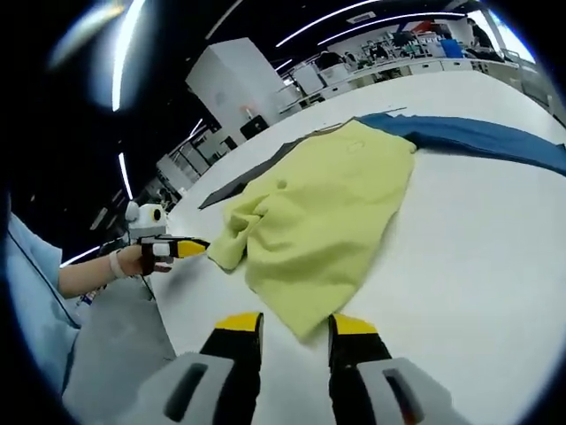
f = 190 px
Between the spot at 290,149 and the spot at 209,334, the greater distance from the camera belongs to the spot at 290,149.
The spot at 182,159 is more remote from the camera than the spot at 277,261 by four hundred ninety-one centimetres.
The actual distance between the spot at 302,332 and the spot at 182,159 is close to six hundred fifty-five centimetres.
